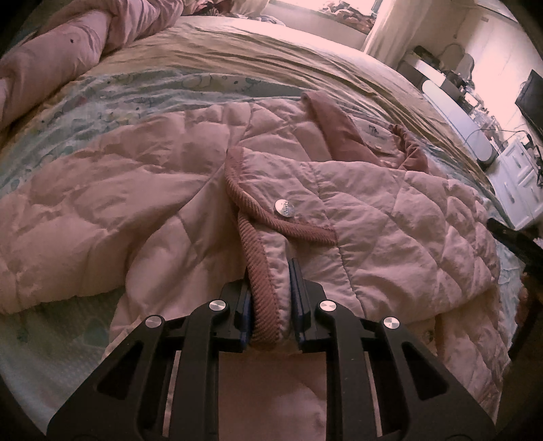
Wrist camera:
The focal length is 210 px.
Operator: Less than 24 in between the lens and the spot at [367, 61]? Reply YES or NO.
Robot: NO.
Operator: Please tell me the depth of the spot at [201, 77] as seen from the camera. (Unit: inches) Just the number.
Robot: 11.7
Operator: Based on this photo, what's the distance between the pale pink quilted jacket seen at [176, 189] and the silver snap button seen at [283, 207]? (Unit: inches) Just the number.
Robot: 3.2
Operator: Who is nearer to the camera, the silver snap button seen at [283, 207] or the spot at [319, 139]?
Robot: silver snap button seen at [283, 207]
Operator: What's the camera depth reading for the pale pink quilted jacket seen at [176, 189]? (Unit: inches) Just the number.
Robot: 5.8
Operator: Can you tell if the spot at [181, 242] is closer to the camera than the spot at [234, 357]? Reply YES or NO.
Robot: NO.
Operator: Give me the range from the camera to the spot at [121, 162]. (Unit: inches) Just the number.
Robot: 5.8
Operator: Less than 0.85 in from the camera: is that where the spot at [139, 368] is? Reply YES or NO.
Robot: NO.
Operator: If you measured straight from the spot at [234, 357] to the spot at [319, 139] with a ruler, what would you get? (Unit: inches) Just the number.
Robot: 8.8
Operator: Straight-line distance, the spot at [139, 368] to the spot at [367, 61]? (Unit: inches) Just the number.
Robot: 52.8
